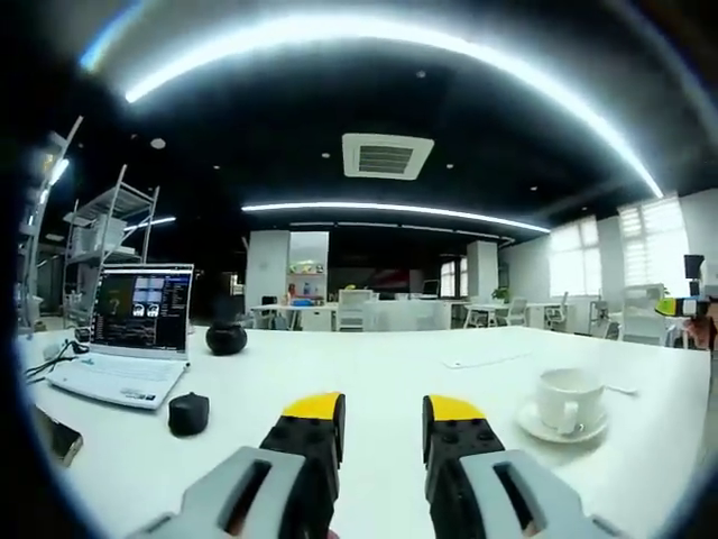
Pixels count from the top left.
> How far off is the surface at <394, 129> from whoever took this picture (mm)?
2038 mm.
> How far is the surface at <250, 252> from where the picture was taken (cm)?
506.5 cm.
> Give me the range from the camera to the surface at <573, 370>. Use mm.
243 mm.
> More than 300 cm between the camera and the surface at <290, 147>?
No.
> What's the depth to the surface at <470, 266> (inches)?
239.5 in.
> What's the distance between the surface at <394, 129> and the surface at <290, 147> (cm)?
120.0 cm.
